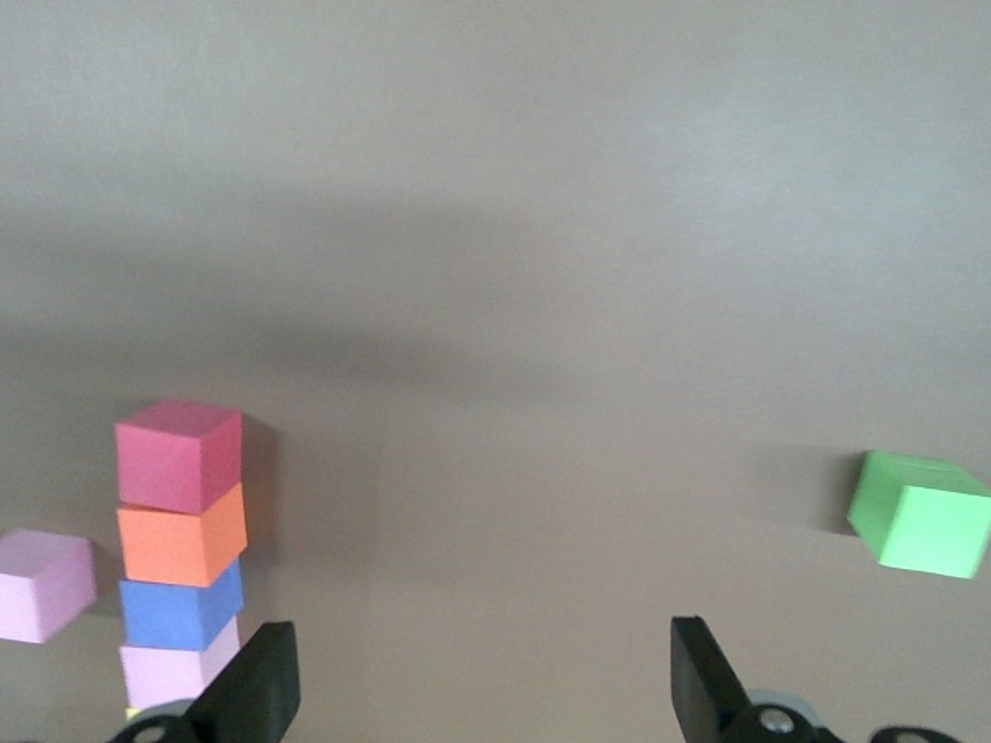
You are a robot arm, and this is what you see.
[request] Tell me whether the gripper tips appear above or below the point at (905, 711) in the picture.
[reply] The gripper tips appear above the point at (905, 711) in the picture.
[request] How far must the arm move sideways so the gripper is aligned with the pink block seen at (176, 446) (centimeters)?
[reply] Just about 23.1 cm left.
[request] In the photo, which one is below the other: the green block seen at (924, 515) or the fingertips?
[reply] In the photo, the fingertips are below the green block seen at (924, 515).
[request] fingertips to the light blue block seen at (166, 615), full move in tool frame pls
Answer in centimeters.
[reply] It's 26.2 cm left, 14.3 cm down and 30.2 cm forward.
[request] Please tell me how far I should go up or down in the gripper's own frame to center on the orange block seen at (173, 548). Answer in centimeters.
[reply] The TCP, moving up or down in the gripper frame to center on the orange block seen at (173, 548), needs to go 8.4 cm down.
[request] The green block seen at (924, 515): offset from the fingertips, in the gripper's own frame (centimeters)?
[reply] In the end effector's own frame, reaching the green block seen at (924, 515) takes a move of 27.1 cm right, 4.7 cm down and 24.1 cm forward.
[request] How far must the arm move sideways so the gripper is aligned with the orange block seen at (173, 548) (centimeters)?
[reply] Just about 24.4 cm left.
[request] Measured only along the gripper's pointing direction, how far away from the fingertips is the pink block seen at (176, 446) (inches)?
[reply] Close to 10.8 in.
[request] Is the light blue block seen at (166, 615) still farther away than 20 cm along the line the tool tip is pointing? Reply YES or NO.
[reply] YES
